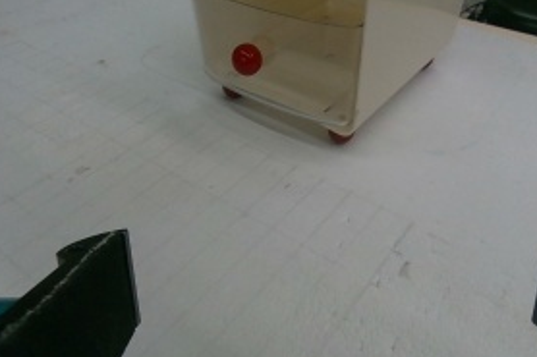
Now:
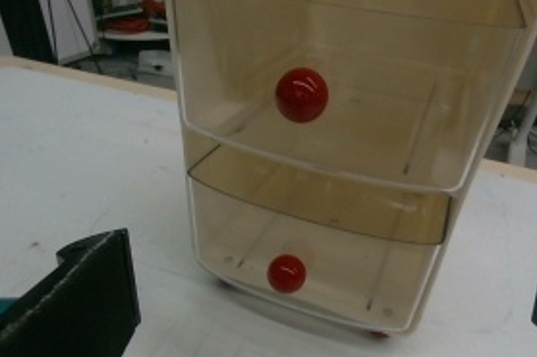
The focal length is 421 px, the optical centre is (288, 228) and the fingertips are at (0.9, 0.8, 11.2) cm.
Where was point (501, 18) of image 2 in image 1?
out of view
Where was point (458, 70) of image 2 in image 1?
out of view
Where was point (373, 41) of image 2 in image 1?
out of view
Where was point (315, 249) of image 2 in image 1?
[276, 47]
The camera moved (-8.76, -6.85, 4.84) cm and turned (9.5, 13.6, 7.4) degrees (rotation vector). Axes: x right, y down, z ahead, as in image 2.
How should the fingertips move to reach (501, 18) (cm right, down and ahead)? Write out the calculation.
In image 1: out of view, so can't triangulate
Depth ≈ 12.4 cm
Right of the camera ≈ 6.4 cm
Down from the camera ≈ -6.3 cm
From the fingertips = (right, down, depth) - fingertips = (6.4, -6.3, 12.4) - (0.9, 0.8, 11.2) = (5.5, -7.1, 1.2) cm
Between the fingers? no
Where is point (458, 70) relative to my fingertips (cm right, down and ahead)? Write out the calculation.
In image 1: out of view, so can't triangulate
Depth ≈ 13.2 cm
Right of the camera = (x - centre x) * depth / focal length = (458 - 288) * 13.2 / 421 = 5.3 cm
Down from the camera = (y - centre y) * depth / focal length = (70 - 228) * 13.2 / 421 = -5.0 cm
From the fingertips = (right, down, depth) - fingertips = (5.3, -5.0, 13.2) - (0.9, 0.8, 11.2) = (4.4, -5.8, 2.0) cm
Between the fingers? no
